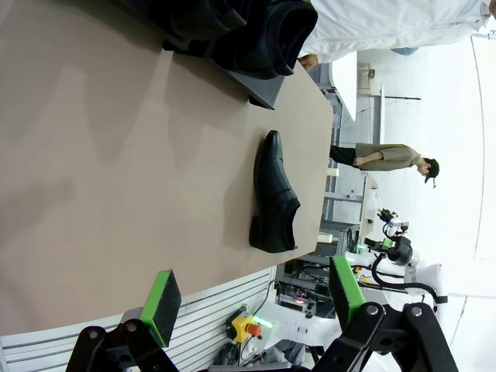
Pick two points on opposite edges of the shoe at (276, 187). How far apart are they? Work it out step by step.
Real size ~ 26.6 cm
Edge pixels: (272, 252), (280, 135)
Size in the image = sqrt((280 - 272)**2 + (252 - 135)**2) = 117 px
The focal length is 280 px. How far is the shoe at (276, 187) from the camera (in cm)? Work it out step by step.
Depth = focal length * real size / size in the image = 280 * 26.6 / 117 = 63.7 cm
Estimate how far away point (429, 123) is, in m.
3.58
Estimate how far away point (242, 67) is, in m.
0.36
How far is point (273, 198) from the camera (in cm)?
59.4
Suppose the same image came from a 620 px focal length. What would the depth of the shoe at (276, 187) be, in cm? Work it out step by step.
Depth = focal length * real size / size in the image = 620 * 26.6 / 117 = 141.0 cm
